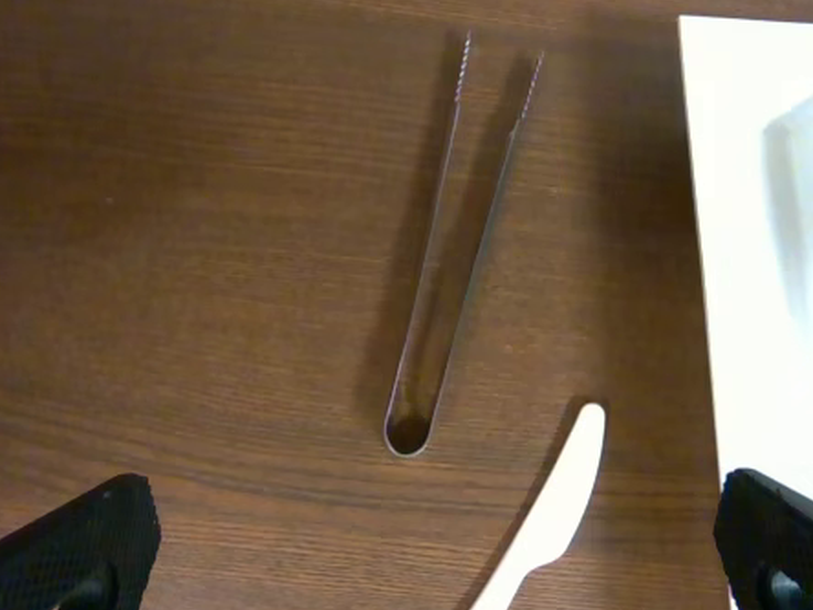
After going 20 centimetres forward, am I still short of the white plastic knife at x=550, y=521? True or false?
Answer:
False.
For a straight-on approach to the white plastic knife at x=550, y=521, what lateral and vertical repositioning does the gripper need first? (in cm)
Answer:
Right by 5.1 centimetres / down by 14.3 centimetres.
